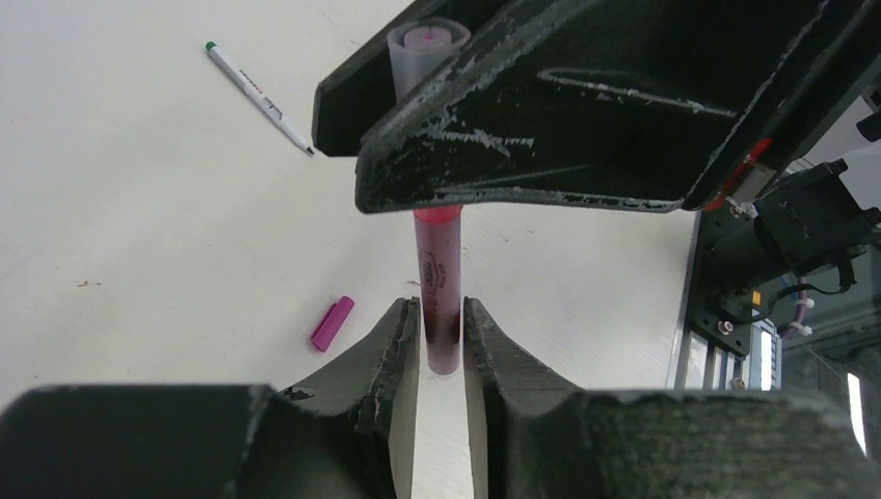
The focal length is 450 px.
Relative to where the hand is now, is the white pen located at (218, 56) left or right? Looks like left.
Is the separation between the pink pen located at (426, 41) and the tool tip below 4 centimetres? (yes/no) No
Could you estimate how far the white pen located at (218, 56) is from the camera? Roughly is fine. About 38 centimetres.
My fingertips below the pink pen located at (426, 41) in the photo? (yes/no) Yes.
